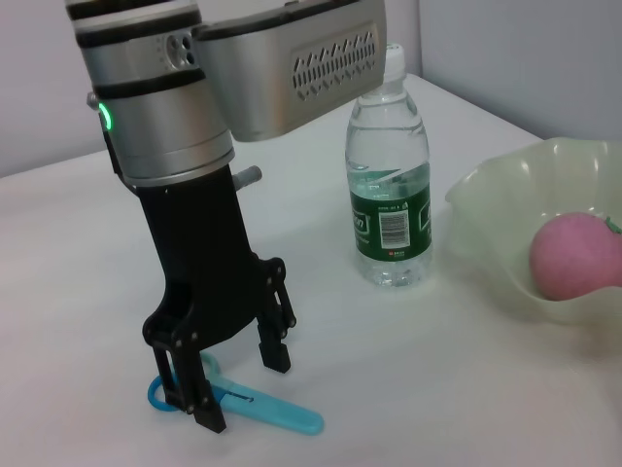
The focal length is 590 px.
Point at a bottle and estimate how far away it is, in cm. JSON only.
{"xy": [387, 153], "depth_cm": 40.2}
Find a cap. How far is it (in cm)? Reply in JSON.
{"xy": [396, 62], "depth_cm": 37.8}
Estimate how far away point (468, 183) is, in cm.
48.1
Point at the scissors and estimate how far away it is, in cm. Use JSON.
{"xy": [236, 398], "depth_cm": 37.8}
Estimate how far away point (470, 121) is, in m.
0.70
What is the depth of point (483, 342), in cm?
40.0
